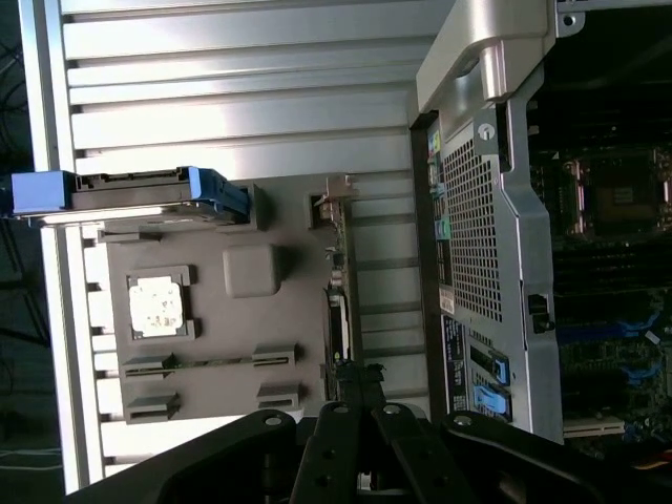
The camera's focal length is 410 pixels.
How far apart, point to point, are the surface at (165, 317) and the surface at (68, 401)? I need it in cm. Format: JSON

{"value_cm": 13}

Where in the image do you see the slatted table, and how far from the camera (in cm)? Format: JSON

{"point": [242, 95], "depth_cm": 37}

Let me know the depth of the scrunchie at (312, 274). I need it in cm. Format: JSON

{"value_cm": null}

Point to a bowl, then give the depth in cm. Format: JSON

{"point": null, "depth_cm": null}

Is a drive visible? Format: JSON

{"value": true}

